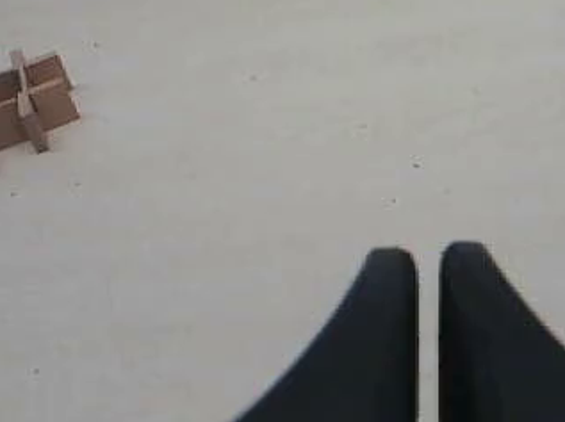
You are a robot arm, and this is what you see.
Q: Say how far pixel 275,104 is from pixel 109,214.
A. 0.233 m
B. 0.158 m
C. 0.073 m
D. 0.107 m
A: D
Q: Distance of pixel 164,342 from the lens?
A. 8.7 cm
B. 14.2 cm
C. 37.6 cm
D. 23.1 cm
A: C
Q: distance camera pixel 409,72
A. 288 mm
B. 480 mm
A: B
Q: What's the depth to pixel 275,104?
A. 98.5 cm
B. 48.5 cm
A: B
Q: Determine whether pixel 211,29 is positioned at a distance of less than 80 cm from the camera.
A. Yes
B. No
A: A
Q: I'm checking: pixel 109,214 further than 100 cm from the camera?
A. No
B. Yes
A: A
